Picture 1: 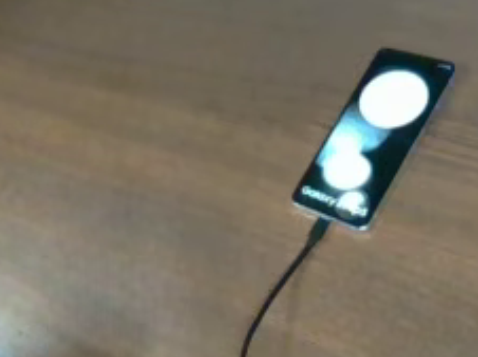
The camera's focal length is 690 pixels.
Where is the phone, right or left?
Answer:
Right.
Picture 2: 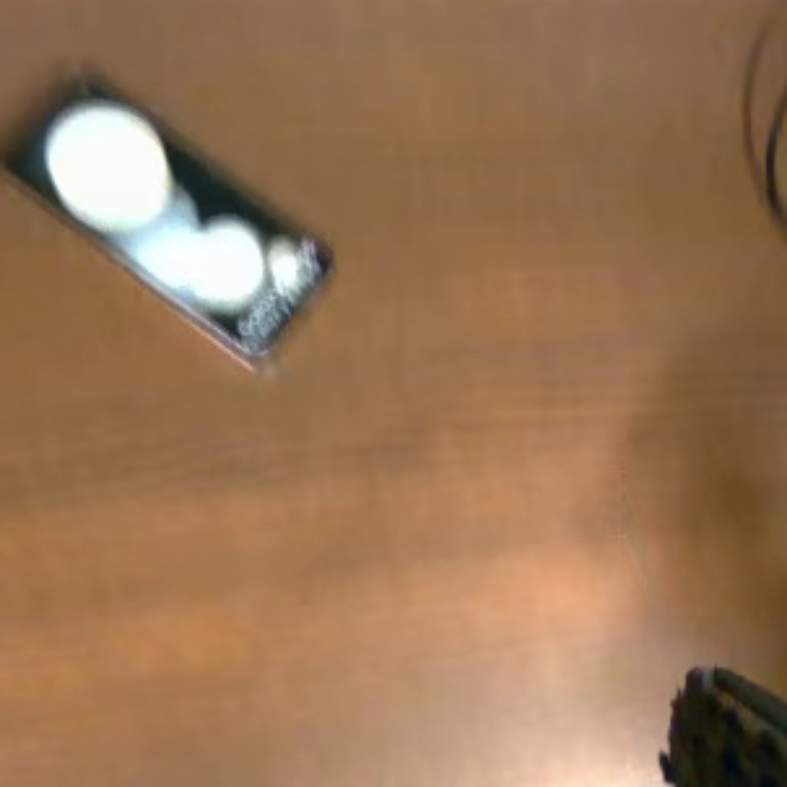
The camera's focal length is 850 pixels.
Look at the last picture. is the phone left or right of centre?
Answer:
Left.
